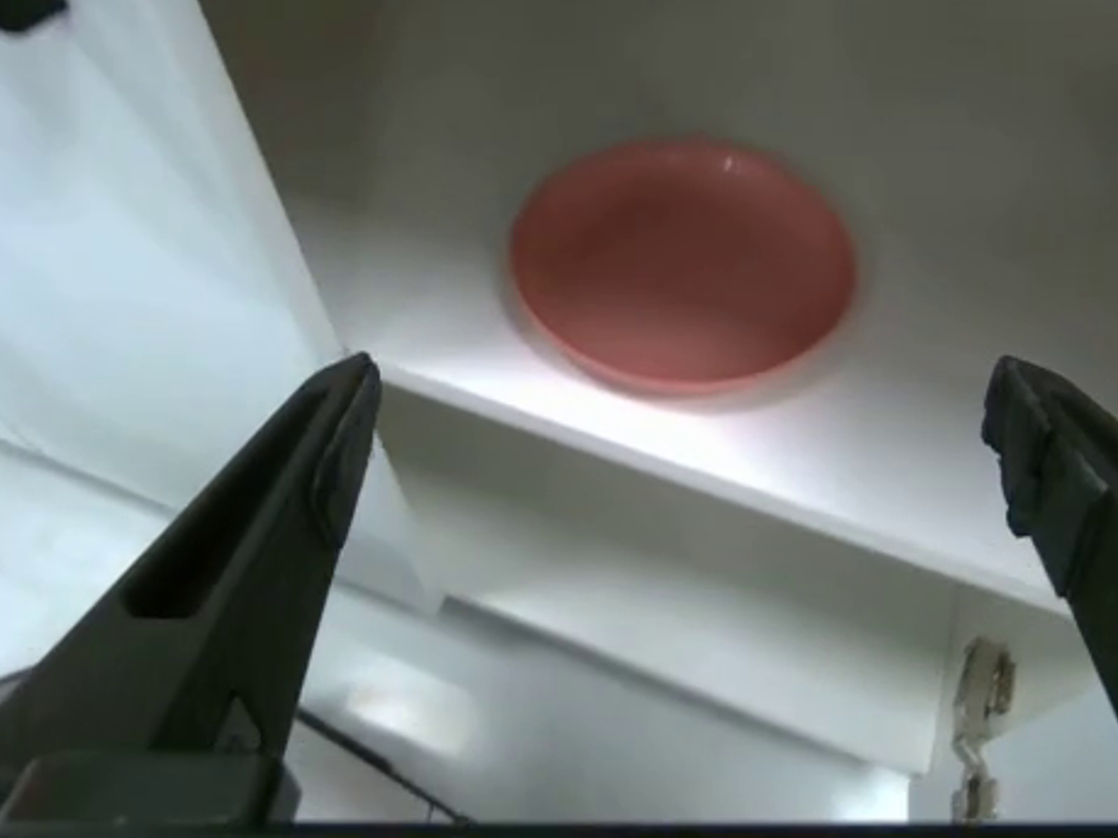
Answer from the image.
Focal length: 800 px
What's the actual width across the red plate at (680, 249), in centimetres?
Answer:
16
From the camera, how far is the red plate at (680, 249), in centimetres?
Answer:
38
